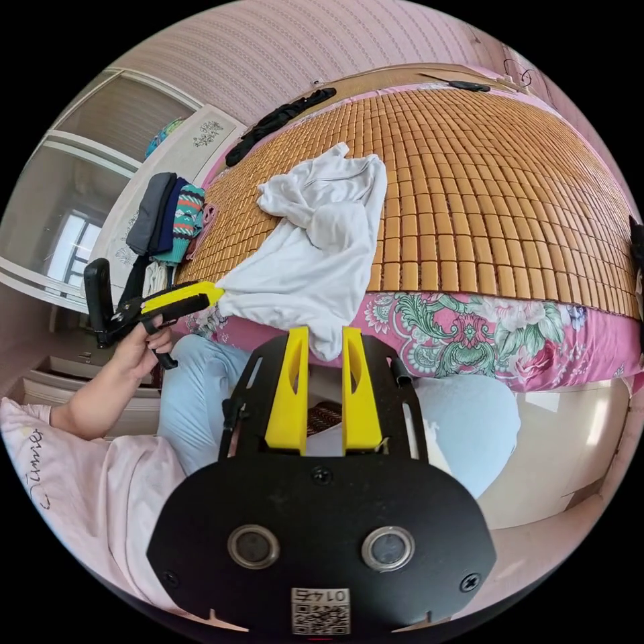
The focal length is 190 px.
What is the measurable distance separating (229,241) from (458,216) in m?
0.514

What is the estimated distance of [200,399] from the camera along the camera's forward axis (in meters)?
0.335

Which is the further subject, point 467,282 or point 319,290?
point 319,290

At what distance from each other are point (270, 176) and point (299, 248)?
401 millimetres

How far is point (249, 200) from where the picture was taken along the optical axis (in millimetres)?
467

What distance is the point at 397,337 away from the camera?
0.203 m

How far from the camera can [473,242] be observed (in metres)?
0.166

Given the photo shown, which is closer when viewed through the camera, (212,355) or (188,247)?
(212,355)

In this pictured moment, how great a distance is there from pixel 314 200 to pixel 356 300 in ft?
0.685

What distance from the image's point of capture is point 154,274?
0.579 metres

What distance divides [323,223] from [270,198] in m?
0.210

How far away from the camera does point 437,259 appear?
187 mm

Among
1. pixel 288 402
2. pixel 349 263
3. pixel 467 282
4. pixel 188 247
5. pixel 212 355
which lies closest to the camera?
pixel 288 402

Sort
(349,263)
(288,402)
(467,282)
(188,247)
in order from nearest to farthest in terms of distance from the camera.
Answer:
1. (288,402)
2. (467,282)
3. (349,263)
4. (188,247)

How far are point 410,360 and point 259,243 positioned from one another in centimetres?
36.1

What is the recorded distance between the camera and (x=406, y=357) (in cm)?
20.2

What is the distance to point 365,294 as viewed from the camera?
0.230 meters

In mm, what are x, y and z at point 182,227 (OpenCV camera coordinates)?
(-478, -350, 497)

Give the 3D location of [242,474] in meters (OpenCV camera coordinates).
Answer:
(-0.023, 0.043, 0.043)

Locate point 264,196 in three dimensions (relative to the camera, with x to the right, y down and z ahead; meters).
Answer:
(-0.128, -0.305, 0.367)

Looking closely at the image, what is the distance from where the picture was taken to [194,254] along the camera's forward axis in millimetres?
595

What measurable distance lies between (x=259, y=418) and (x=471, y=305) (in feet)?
0.726

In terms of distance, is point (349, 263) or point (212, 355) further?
point (212, 355)
